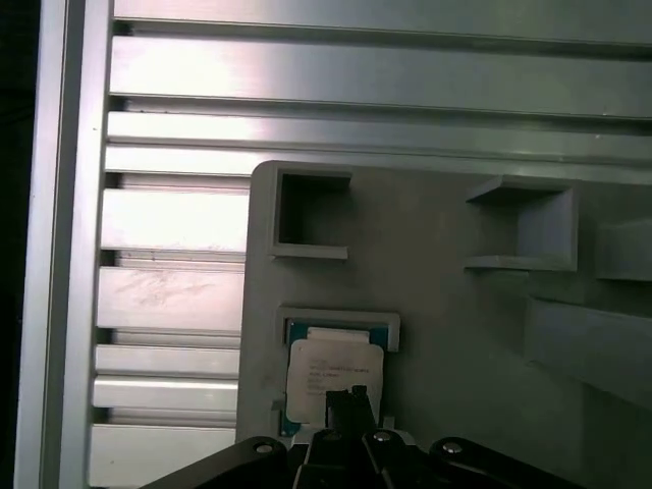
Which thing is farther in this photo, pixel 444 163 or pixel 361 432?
pixel 444 163

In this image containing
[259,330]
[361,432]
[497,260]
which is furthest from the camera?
[259,330]

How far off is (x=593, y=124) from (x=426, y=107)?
3.56 inches

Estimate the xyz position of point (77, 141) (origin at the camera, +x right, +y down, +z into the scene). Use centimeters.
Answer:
(-12.7, -5.6, 20.7)

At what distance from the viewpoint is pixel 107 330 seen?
0.679 feet

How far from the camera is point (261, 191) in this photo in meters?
0.201

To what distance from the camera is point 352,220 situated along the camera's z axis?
20.1cm

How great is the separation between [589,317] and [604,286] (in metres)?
0.059

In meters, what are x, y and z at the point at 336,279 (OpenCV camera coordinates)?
(0.006, 0.015, 0.200)

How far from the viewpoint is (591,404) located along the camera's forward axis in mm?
202

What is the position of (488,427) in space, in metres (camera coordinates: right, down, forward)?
(0.082, 0.089, 0.200)

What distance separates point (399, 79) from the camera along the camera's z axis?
8.28 inches

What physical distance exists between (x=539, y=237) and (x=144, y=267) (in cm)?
19.3

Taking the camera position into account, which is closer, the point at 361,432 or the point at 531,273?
the point at 361,432

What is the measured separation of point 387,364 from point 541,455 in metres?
0.091

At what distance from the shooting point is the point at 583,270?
203mm

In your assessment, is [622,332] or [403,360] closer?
[622,332]

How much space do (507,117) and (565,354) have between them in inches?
4.78

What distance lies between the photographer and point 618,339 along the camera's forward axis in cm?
14.3

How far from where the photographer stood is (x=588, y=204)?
20.4 cm

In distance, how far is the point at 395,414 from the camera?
0.653ft

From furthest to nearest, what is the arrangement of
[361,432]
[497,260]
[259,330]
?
1. [259,330]
2. [497,260]
3. [361,432]

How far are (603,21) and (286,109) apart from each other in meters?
0.175
